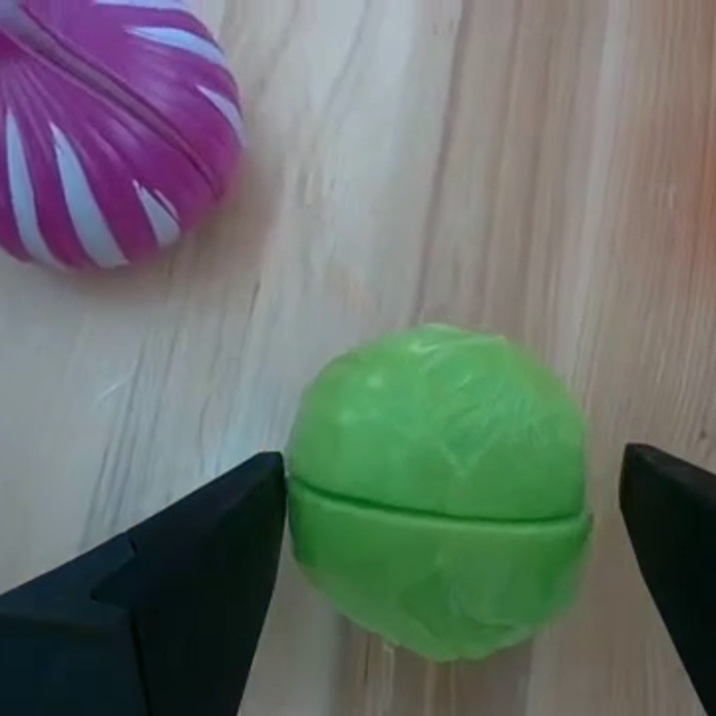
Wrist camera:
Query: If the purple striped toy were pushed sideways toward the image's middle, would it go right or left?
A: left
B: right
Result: B
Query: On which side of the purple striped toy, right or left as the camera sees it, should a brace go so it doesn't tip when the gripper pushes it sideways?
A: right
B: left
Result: B
